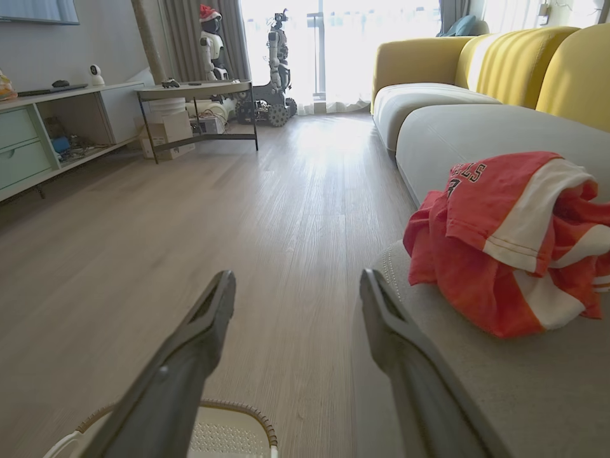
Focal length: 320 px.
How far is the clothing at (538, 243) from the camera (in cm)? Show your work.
Physical size ≈ 15.1 cm
Edges: (489, 332), (580, 167)
Apparent size = √((580 - 489)² + (332 - 167)²) = 188 px
Distance from the camera = focal length · physical size / apparent size = 320 · 15.1 / 188 = 25.7 cm
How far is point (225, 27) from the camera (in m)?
3.53
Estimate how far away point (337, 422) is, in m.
0.59
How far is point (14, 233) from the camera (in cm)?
144.8
